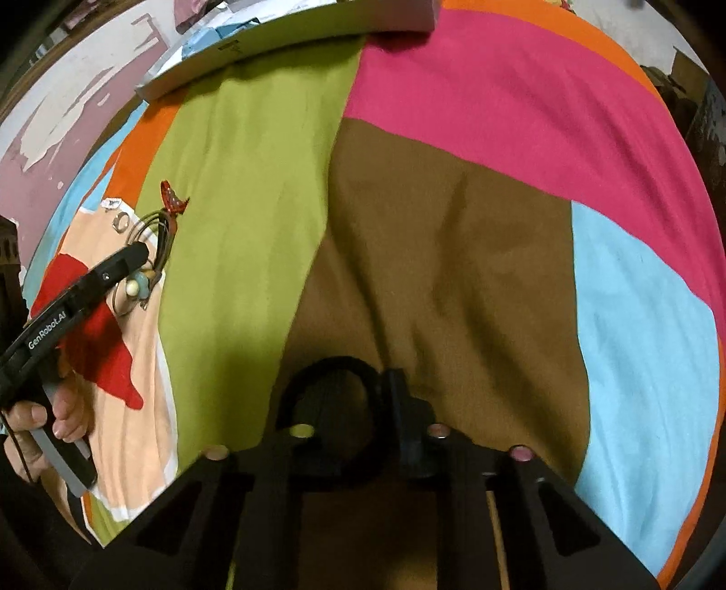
Q: Tell me how far into the scene the spot at pixel <135, 399> sits, measured from the camera. Roughly is fine. Tell me briefly.
A: Around 12 cm.
Q: What is the direct line distance between the spot at pixel <373, 205> and the spot at pixel <135, 320>? Roughly is fine. Tell me briefly.
A: ~16 cm
Q: Looking at this photo, what's the depth of the spot at pixel <229, 130>? Roughly is fine. Tell me briefly.
A: Roughly 14 cm.
